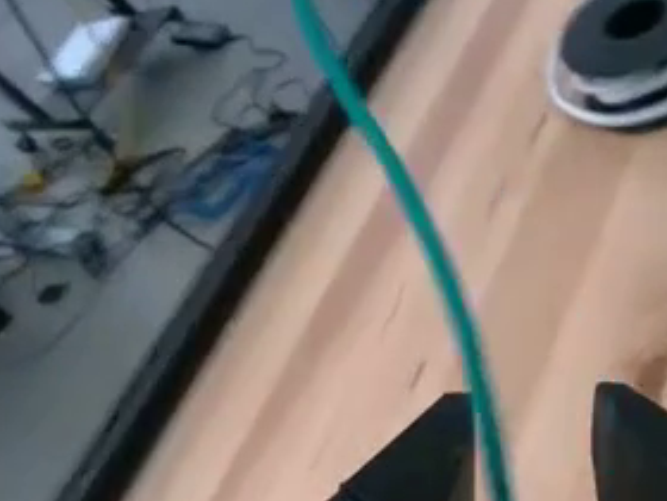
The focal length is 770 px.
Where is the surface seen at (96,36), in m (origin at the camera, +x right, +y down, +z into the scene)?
(-0.782, -0.719, 2.834)

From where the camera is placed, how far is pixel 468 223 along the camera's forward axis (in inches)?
13.48

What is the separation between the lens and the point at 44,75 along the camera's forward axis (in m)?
2.986

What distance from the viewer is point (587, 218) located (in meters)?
0.302

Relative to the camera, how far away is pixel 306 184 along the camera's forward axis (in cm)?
43.0

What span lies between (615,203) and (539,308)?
5.4cm

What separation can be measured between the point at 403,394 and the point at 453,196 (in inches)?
4.06

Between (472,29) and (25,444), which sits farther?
(25,444)

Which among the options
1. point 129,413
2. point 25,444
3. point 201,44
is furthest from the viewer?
point 201,44

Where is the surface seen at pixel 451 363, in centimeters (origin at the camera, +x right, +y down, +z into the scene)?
(4.7, 4.4, 29.9)

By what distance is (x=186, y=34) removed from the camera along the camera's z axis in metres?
2.777

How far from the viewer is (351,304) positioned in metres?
0.357

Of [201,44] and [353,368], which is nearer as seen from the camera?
[353,368]

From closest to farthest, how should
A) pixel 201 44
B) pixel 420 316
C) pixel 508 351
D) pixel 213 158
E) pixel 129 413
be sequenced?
1. pixel 508 351
2. pixel 420 316
3. pixel 129 413
4. pixel 213 158
5. pixel 201 44

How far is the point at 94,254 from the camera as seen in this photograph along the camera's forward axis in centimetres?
231.7

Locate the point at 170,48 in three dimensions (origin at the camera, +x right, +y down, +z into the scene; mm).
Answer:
(-564, -717, 2948)

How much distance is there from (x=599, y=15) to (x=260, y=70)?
215.9 cm

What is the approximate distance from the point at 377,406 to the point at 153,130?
2398 millimetres

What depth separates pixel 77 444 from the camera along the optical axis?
70.85 inches

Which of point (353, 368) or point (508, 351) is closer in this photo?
point (508, 351)

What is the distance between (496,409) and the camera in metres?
0.273

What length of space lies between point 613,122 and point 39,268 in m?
2.351

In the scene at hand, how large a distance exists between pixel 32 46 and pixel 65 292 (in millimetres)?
1391
